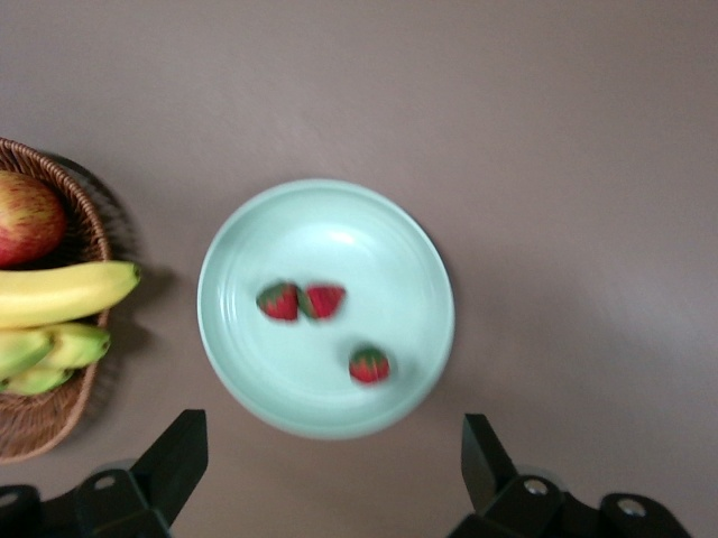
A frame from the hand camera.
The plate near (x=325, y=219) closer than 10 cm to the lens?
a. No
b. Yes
a

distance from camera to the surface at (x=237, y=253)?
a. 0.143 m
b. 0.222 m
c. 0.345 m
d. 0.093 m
c

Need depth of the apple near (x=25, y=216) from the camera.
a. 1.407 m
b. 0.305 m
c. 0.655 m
b

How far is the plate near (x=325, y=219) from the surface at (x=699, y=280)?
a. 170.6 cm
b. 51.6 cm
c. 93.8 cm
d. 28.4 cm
d

